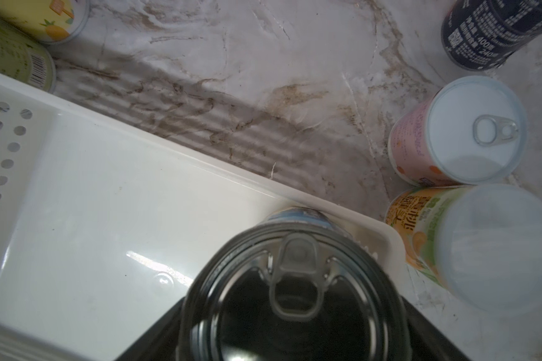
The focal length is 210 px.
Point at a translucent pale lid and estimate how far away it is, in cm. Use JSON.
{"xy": [500, 255], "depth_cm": 12.7}
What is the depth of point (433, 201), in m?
0.154
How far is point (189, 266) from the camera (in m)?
0.206
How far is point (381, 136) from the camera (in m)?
0.214
